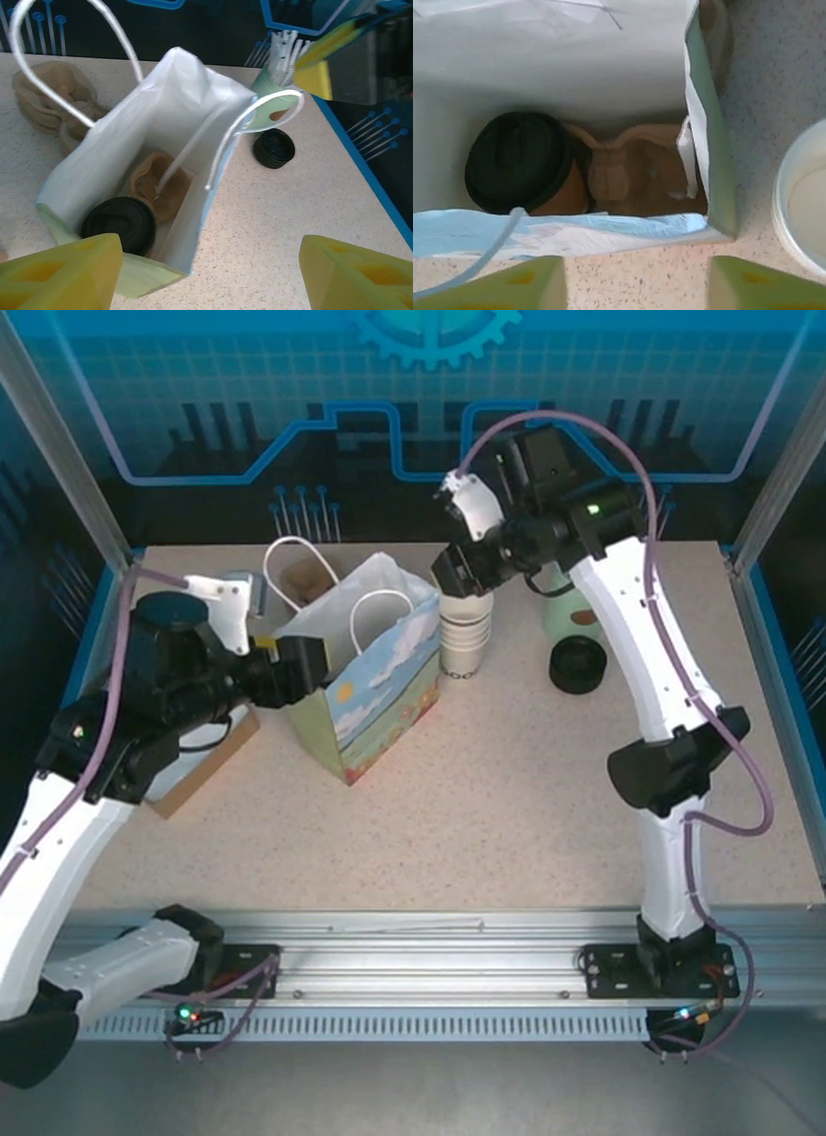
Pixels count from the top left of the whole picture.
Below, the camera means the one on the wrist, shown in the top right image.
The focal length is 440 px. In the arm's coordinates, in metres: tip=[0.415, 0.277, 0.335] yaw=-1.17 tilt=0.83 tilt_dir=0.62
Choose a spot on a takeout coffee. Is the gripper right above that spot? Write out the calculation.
Takeout coffee: pixel (523, 166)
Spot straight below the gripper: (718, 269)
Offset right in the picture ≈ -0.131 m
Offset up in the picture ≈ 0.075 m
Picture right, in the arm's axes = (cos(yaw), sin(yaw)) = (cos(-1.17), sin(-1.17)) = (0.390, -0.921)
Picture up, in the arm's axes = (-sin(yaw), cos(yaw)) = (0.921, 0.390)
Move = offset right × picture right + offset up × picture up = -0.131 × (0.390, -0.921) + 0.075 × (0.921, 0.390) = (0.018, 0.150) m
New position = tip + move = (0.415, 0.277) + (0.018, 0.150) = (0.433, 0.427) m
Distance to move = √(0.018² + 0.150²) = 0.151 m
Lined up (within 0.02 m)? 0.151 ≥ 0.02, so no
